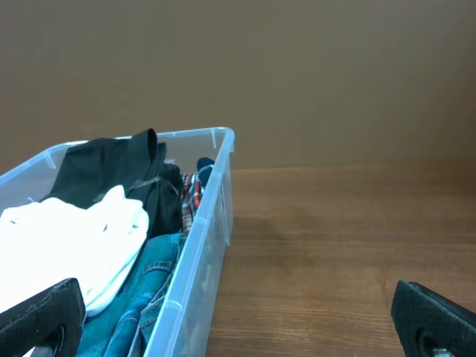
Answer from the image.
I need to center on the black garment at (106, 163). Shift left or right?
left
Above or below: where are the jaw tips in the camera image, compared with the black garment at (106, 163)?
The jaw tips appear below the black garment at (106, 163) in the camera image.
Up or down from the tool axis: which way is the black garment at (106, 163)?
It's down.
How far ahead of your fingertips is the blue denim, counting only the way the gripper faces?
The blue denim is 2.6 inches ahead.
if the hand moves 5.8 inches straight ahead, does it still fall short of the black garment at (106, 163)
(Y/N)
Y
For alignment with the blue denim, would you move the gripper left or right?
Should be left.
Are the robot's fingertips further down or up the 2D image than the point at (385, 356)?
In the 2D image, the robot's fingertips appear further up.
